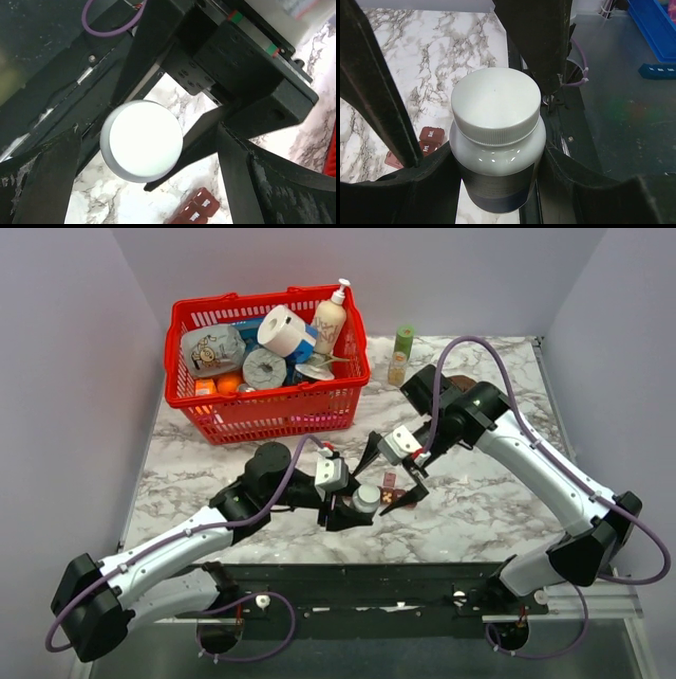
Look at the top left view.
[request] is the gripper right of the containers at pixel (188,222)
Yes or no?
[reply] no
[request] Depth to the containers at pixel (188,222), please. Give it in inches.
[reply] 15.0 in or so.
